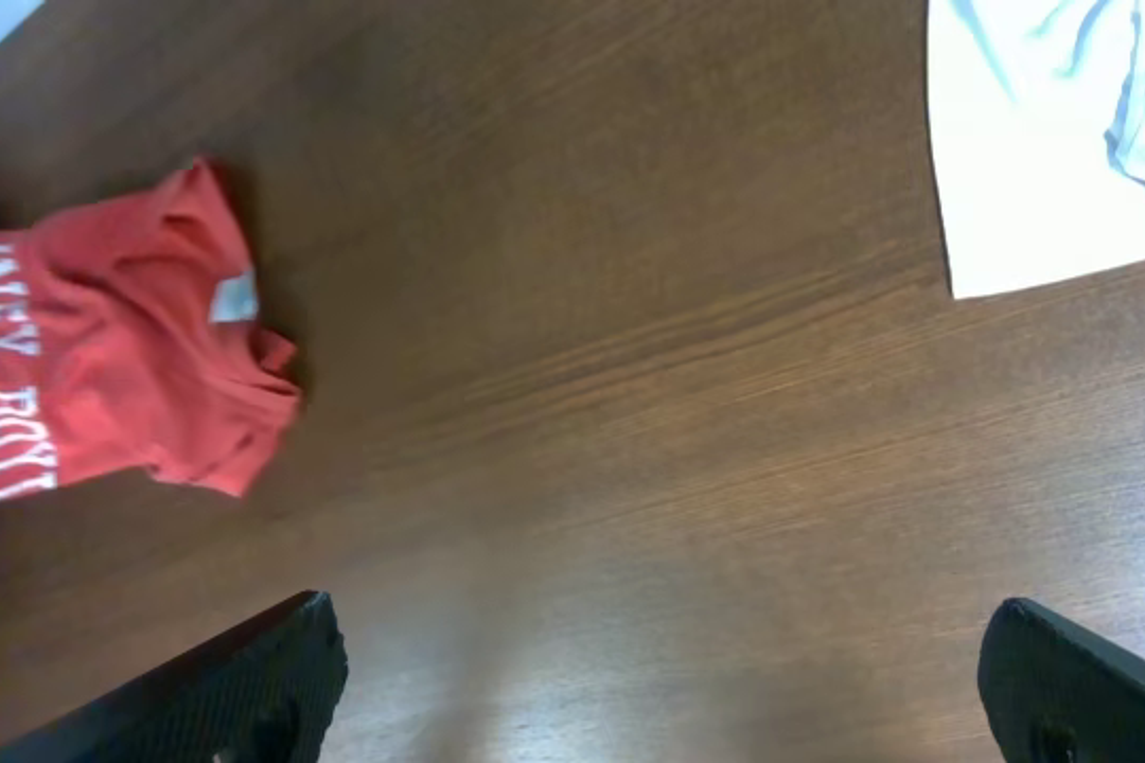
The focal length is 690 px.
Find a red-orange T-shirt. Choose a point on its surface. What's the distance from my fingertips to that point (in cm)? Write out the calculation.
Where the fingertips would meet: pixel (660, 631), depth ≈ 9.5 cm
Red-orange T-shirt: pixel (138, 363), depth ≈ 45.9 cm
Ahead = object depth - fingertip depth = 45.9 - 9.5 = 36.4 cm
Right of the fingertips ≈ -35.2 cm
Down from the fingertips ≈ -4.5 cm
Total distance = √(ahead² + right² + down²) = √(36.4² + (-35.2)² + (-4.5)²) = 50.8 cm
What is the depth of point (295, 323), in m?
0.48
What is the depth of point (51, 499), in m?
0.59
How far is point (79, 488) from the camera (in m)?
0.58
